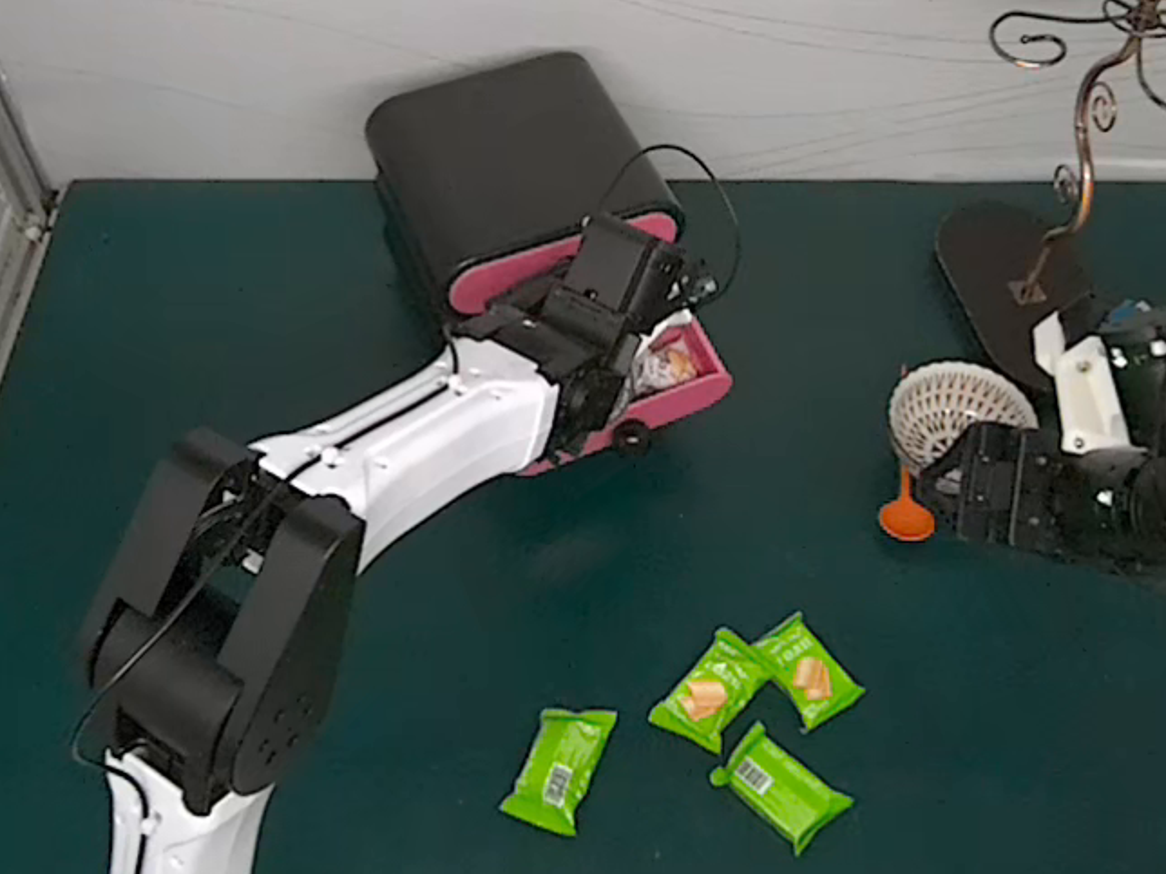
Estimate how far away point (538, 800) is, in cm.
85.8
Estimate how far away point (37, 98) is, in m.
1.192
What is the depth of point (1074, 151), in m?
1.018
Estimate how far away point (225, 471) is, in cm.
54.6
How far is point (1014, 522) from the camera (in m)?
0.693
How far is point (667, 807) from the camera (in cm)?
88.7
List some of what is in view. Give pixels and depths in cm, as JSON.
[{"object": "green cookie packet", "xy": [567, 750], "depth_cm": 87.4}, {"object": "black metal jewelry stand", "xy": [1148, 11], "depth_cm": 90.5}]
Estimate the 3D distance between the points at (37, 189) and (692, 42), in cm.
63.2
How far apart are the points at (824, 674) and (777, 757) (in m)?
0.068
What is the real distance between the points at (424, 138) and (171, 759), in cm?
62.3
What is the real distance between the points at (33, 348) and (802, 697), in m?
0.707
